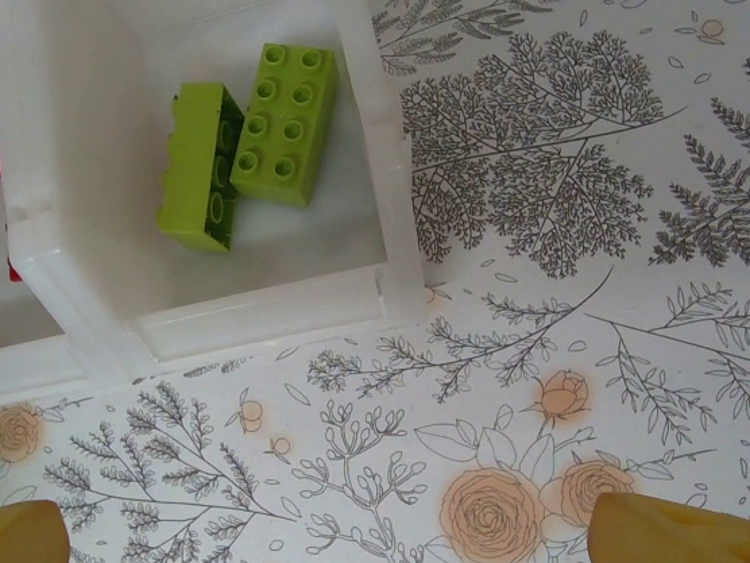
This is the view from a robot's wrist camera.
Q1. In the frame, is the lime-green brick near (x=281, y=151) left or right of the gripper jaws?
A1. left

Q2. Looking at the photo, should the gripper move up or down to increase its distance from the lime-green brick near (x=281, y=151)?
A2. down

